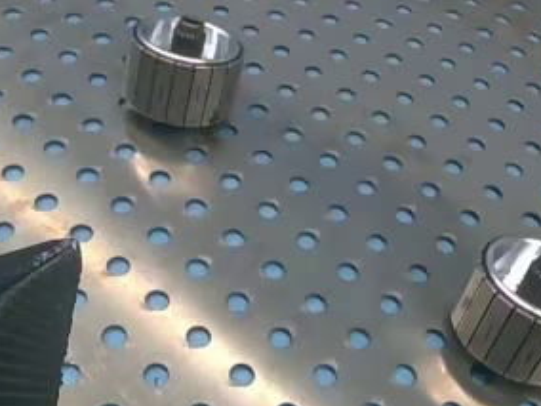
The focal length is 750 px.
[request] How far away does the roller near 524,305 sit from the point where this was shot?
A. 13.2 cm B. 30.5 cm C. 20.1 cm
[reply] C
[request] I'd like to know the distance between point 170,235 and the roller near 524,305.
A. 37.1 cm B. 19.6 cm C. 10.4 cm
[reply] C
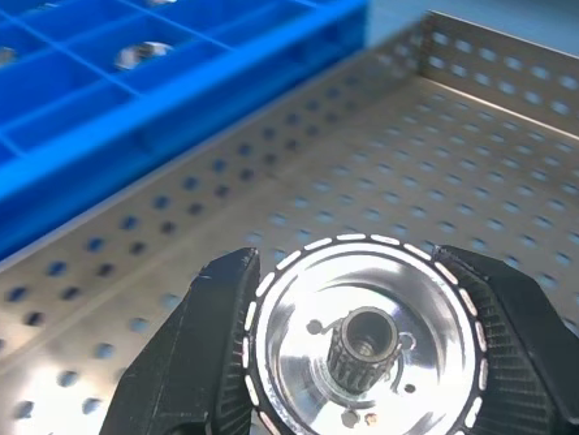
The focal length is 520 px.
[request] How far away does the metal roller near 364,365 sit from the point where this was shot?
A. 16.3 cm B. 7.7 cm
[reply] B
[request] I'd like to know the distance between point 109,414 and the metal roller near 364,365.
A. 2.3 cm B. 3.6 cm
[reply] B
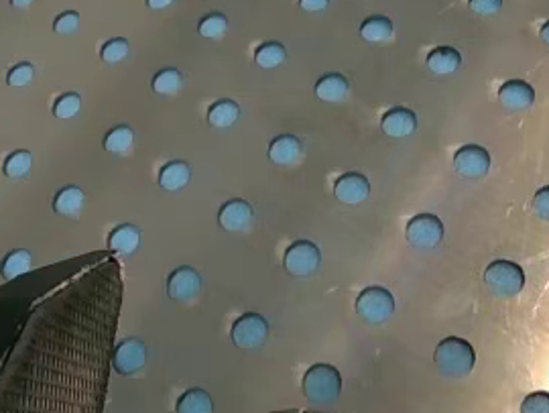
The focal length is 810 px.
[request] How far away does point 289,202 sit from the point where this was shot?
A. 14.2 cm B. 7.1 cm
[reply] A
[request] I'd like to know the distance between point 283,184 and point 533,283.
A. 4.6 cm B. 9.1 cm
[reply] A
